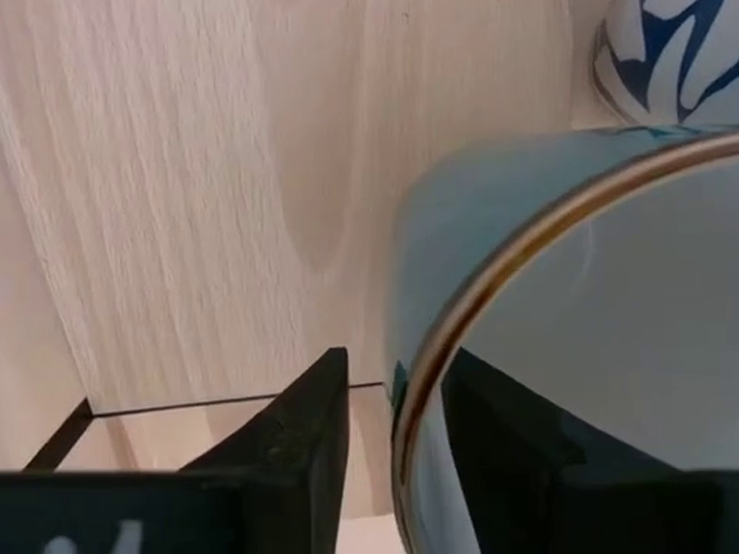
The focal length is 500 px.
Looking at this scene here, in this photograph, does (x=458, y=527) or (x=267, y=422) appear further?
(x=458, y=527)

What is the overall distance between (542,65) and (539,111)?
0.017m

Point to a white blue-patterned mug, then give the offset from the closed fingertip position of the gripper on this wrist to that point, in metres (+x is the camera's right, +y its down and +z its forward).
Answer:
(696,62), offset (0.082, -0.078, 0.029)

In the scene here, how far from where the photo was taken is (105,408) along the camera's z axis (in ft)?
0.725

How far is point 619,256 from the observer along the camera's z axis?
0.411 ft

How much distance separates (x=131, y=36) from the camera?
0.171m

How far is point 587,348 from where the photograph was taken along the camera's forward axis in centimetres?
13.3

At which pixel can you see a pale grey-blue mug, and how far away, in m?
[635, 323], 0.131 m

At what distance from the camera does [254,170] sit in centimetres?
19.1

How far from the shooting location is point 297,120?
187 mm

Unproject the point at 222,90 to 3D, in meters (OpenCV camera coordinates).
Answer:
(-0.054, -0.068, 0.180)

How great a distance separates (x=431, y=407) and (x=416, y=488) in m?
0.019

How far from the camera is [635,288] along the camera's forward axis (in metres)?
0.128

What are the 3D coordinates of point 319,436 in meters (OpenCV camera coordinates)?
(-0.007, 0.021, 0.066)

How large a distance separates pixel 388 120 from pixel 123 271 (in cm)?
12.2

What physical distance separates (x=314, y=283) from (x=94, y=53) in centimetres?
11.6

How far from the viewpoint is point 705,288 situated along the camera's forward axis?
125 mm

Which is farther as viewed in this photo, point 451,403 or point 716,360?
point 716,360

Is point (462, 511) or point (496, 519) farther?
point (462, 511)
